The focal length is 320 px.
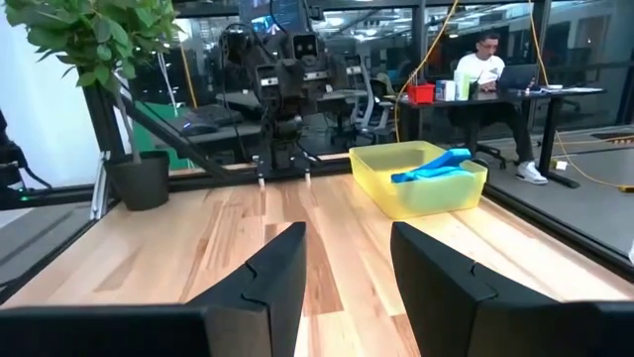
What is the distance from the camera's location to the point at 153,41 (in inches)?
21.85

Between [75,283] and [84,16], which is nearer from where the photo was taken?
[75,283]

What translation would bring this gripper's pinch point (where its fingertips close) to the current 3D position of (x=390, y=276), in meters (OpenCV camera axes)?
(0.072, 0.102, 0.285)

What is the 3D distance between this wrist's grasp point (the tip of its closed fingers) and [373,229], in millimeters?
410

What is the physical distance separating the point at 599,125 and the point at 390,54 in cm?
300.9

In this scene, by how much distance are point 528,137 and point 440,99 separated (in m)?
1.232

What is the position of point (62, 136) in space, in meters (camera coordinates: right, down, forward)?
(-2.456, -0.391, 2.983)

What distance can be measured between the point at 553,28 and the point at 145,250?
4733mm

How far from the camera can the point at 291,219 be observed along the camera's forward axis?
1.842 ft

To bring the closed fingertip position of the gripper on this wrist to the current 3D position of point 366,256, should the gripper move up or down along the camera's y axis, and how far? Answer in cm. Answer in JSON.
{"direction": "down", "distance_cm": 8.9}

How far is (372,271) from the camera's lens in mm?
407

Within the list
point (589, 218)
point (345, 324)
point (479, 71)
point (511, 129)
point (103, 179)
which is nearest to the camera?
point (345, 324)

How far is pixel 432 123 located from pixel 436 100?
106.7 cm

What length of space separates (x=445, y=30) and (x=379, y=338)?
3.801 m

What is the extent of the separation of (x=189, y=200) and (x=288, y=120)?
272mm

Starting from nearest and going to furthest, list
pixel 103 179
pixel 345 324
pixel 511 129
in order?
pixel 345 324, pixel 103 179, pixel 511 129

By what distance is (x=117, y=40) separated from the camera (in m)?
0.496

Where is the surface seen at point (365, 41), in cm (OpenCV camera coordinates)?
(46.5, -152.8, 357.2)

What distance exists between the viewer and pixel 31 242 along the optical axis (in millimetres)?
539

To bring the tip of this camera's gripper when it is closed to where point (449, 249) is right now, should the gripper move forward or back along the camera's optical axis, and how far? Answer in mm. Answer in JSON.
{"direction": "back", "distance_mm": 26}

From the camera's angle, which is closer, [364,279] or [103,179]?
[364,279]

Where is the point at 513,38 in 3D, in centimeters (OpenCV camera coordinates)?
(210.3, -154.4, 350.9)

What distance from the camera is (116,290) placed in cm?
40.0

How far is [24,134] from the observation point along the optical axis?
2857 millimetres

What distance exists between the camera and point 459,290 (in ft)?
0.209

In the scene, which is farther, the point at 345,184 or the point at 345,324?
the point at 345,184

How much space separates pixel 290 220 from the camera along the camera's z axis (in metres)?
0.558
